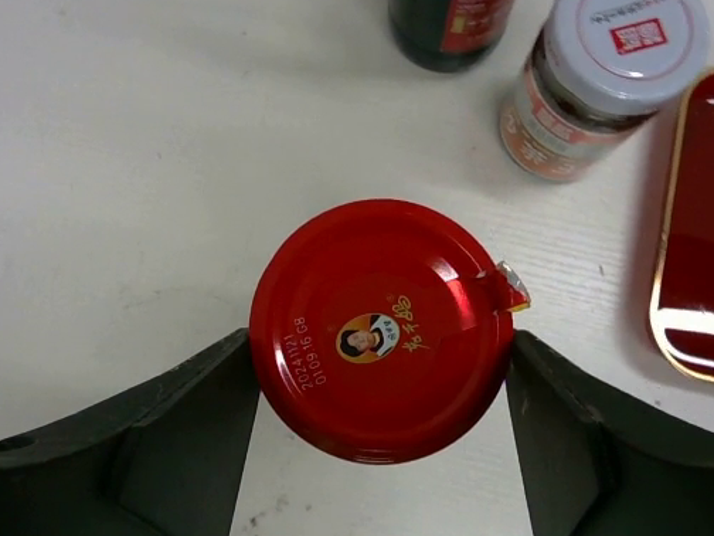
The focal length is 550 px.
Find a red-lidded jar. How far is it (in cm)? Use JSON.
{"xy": [380, 315], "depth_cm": 13.9}
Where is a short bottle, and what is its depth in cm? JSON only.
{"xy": [624, 40], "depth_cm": 20.7}
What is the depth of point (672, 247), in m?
0.292
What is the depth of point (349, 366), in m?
0.136
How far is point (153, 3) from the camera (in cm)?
30.1
